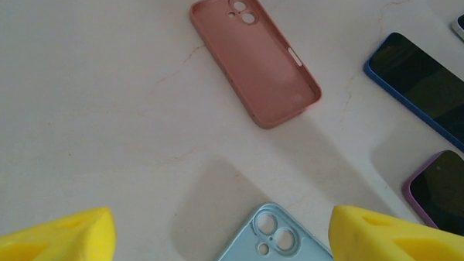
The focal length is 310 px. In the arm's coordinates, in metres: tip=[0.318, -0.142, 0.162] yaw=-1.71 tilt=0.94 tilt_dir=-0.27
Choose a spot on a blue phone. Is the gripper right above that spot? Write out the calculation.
Blue phone: at (414, 90)
Where the gripper would land: (186, 247)
Error right in the picture ~ 0.226 m
Error up in the picture ~ 0.146 m
Picture right, in the arm's axes = (cos(yaw), sin(yaw)) = (cos(-1.71), sin(-1.71)) = (-0.139, -0.990)
Picture up, in the arm's axes = (-sin(yaw), cos(yaw)) = (0.990, -0.139)
Move = error right * picture right + error up * picture up = 0.226 * (-0.139, -0.990) + 0.146 * (0.990, -0.139) = (0.113, -0.244) m
Goal = tip + move = (0.318, -0.142) + (0.113, -0.244) = (0.431, -0.386) m
Distance to move = sqrt(0.113**2 + (-0.244)**2) = 0.269 m
Lined up (within 0.02 m)? 0.269 >= 0.02, so no
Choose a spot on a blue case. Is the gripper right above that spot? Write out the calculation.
Blue case: at (274, 252)
Where the gripper would land: (186, 247)
Error right in the picture ~ 0.067 m
Error up in the picture ~ -0.004 m
Picture right, in the arm's axes = (cos(yaw), sin(yaw)) = (cos(-1.71), sin(-1.71)) = (-0.139, -0.990)
Picture up, in the arm's axes = (-sin(yaw), cos(yaw)) = (0.990, -0.139)
Move = error right * picture right + error up * picture up = 0.067 * (-0.139, -0.990) + (-0.004) * (0.990, -0.139) = (-0.013, -0.066) m
Goal = tip + move = (0.318, -0.142) + (-0.013, -0.066) = (0.305, -0.208) m
Distance to move = sqrt((-0.013)**2 + (-0.066)**2) = 0.067 m
Lined up (within 0.02 m)? 0.067 >= 0.02, so no
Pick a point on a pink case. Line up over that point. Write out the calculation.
Pink case: at (255, 55)
Where the gripper would land: (186, 247)
Error right in the picture ~ 0.061 m
Error up in the picture ~ 0.175 m
Picture right, in the arm's axes = (cos(yaw), sin(yaw)) = (cos(-1.71), sin(-1.71)) = (-0.139, -0.990)
Picture up, in the arm's axes = (-sin(yaw), cos(yaw)) = (0.990, -0.139)
Move = error right * picture right + error up * picture up = 0.061 * (-0.139, -0.990) + 0.175 * (0.990, -0.139) = (0.165, -0.085) m
Goal = tip + move = (0.318, -0.142) + (0.165, -0.085) = (0.483, -0.227) m
Distance to move = sqrt(0.165**2 + (-0.085)**2) = 0.186 m
Lined up before moving (within 0.02 m)? 0.186 >= 0.02, so no
